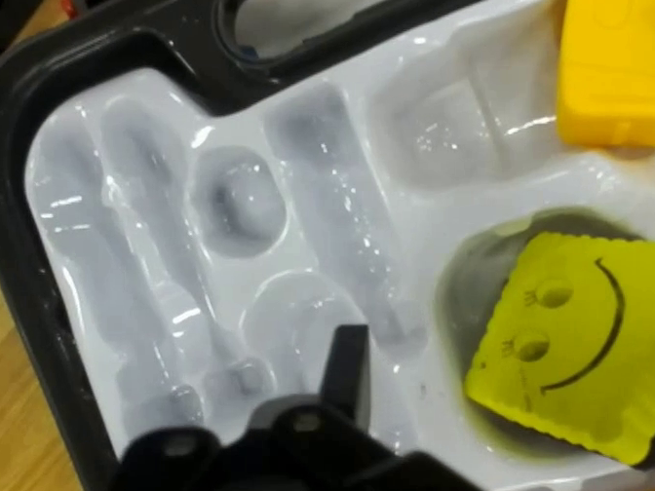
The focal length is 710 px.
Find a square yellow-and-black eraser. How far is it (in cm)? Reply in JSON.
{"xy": [595, 349], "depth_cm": 17.0}
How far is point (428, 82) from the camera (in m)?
0.180
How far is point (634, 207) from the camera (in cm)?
17.9
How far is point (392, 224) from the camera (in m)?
0.180
